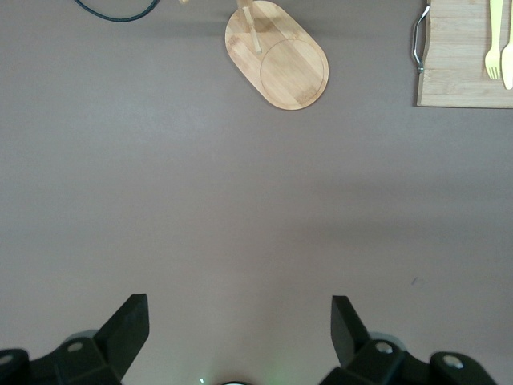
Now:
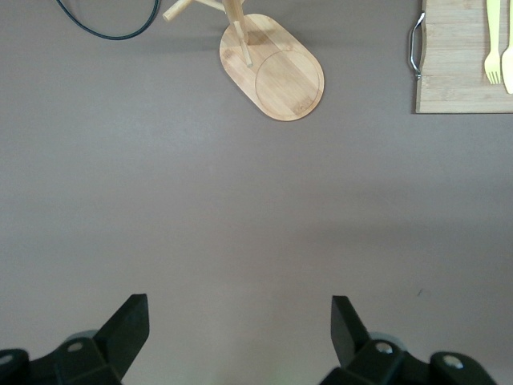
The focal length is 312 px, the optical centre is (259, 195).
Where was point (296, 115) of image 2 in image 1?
[300, 105]
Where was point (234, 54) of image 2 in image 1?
[239, 40]
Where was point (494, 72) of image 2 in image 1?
[493, 68]
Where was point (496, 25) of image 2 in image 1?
[498, 21]
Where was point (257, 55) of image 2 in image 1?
[263, 43]
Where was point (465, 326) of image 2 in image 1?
[456, 314]
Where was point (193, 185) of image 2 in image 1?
[195, 172]
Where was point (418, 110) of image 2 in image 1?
[420, 103]
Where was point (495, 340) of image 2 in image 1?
[484, 327]
